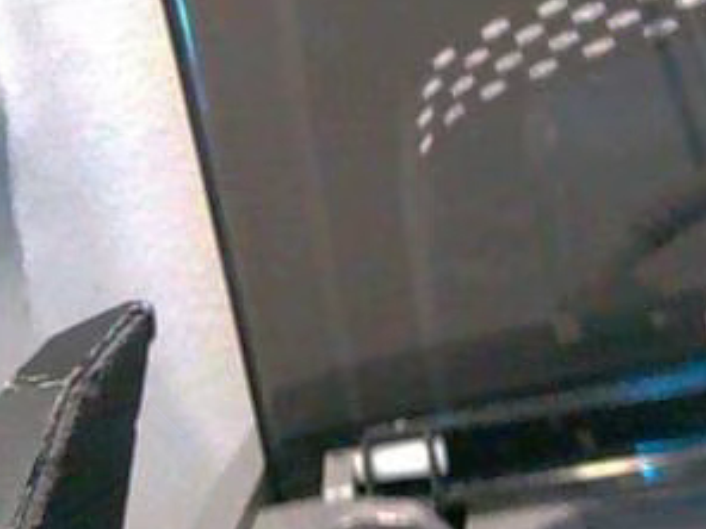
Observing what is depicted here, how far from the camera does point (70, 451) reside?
81 mm

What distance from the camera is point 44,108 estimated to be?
0.542 meters

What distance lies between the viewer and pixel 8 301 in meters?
0.523

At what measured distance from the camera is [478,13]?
13.15 inches

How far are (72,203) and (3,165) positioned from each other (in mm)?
45

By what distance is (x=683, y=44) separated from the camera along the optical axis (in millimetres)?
330

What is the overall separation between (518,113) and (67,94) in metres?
0.298

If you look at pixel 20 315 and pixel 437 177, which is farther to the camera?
pixel 20 315

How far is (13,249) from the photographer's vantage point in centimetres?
53.8

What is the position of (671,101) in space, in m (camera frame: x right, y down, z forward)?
(0.110, -0.057, 0.336)

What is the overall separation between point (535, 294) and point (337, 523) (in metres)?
0.108

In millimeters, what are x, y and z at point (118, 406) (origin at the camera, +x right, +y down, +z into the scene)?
(-23, 14, 95)

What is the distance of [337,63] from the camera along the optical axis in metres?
0.343

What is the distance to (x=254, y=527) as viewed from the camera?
1.109 ft

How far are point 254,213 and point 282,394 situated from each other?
0.070m

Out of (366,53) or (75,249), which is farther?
(75,249)

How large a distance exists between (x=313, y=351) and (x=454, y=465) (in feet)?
0.218

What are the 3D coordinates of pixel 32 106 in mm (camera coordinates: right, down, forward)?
(-185, -91, 543)

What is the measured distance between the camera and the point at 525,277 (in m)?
0.357

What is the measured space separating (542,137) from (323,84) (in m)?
0.080

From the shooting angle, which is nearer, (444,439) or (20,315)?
(444,439)
